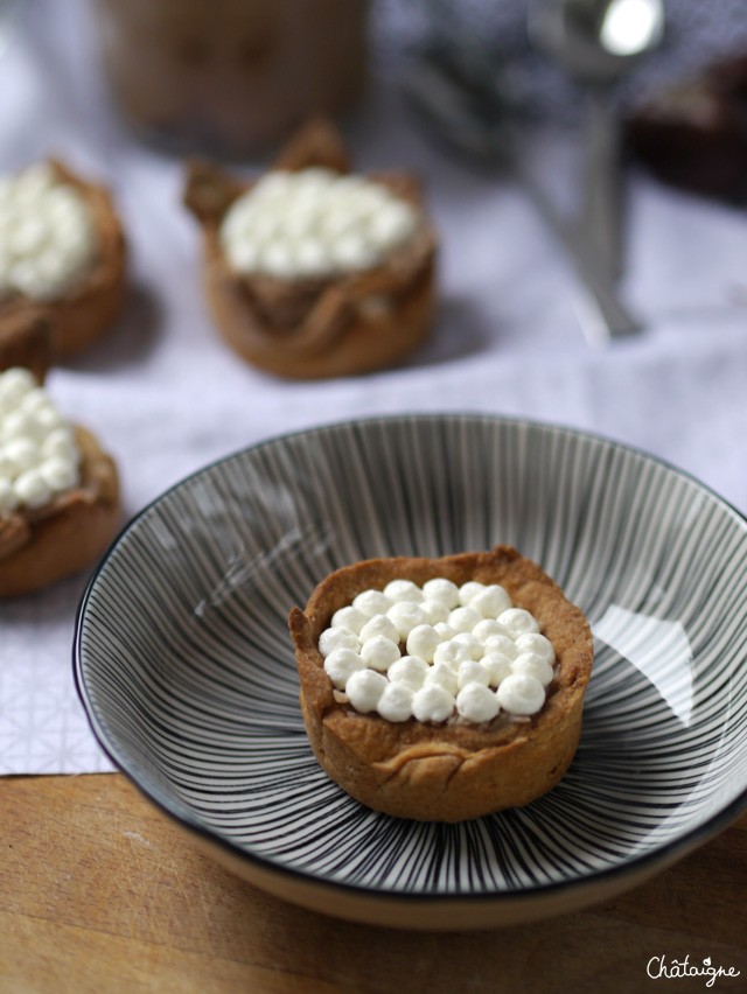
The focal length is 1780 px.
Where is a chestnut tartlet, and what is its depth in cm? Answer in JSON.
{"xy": [448, 742], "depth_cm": 38.1}
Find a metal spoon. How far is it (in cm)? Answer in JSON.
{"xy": [496, 151], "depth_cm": 61.0}
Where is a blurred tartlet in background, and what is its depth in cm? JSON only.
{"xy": [315, 259], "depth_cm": 52.1}
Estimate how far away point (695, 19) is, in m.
0.639
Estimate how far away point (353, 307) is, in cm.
51.3
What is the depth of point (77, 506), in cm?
44.0
